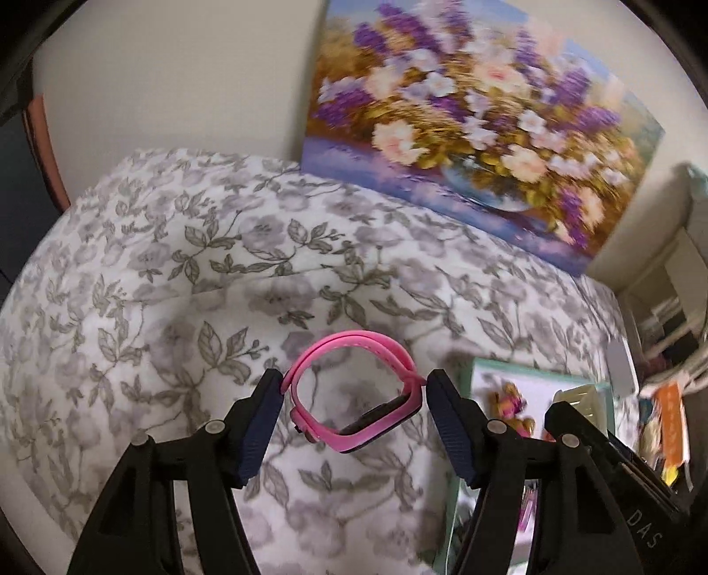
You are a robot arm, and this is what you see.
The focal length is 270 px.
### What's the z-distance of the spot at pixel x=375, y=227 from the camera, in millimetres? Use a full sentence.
In this image, the depth of the spot at pixel x=375, y=227 is roughly 381 mm.

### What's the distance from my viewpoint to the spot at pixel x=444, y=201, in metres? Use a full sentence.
From the lens, the spot at pixel x=444, y=201 is about 0.414 m away.

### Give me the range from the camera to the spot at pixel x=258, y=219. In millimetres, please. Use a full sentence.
From the viewpoint of this photo, the spot at pixel x=258, y=219 is 355 mm away.

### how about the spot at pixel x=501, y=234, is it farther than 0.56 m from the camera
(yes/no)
No

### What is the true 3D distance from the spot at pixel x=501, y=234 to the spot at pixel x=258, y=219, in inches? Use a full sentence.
Going straight from the spot at pixel x=501, y=234 to the spot at pixel x=258, y=219 covers 15.9 in.

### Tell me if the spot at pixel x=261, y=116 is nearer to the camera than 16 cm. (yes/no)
No

